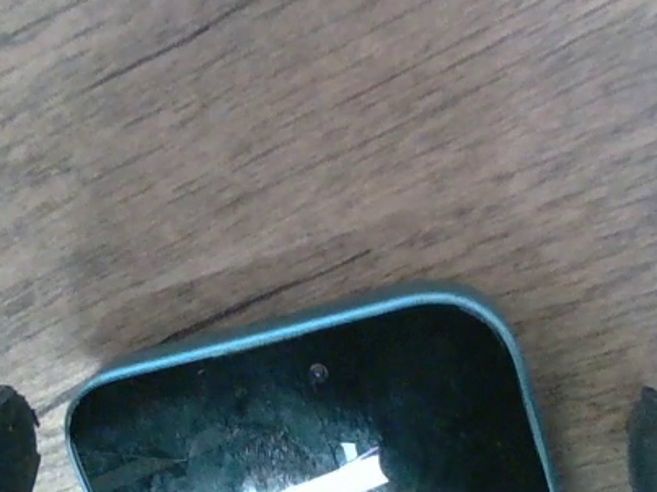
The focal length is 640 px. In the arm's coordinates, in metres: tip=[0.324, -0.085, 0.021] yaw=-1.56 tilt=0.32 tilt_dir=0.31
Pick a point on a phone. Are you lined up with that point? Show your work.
Phone: at (351, 443)
Spot straight below the gripper: (331, 428)
Offset right in the picture ≈ 0.003 m
Offset up in the picture ≈ -0.002 m
Picture right, in the arm's axes = (cos(yaw), sin(yaw)) = (cos(-1.56), sin(-1.56)) = (0.011, -1.000)
Picture up, in the arm's axes = (-sin(yaw), cos(yaw)) = (1.000, 0.011)
Move = offset right · picture right + offset up · picture up = 0.003 · (0.011, -1.000) + (-0.002) · (1.000, 0.011) = (-0.002, -0.003) m
Goal = tip + move = (0.324, -0.085) + (-0.002, -0.003) = (0.322, -0.088) m
Distance to move = √((-0.002)² + (-0.003)²) = 0.004 m
Lined up (within 0.02 m)? 0.004 < 0.02, so yes
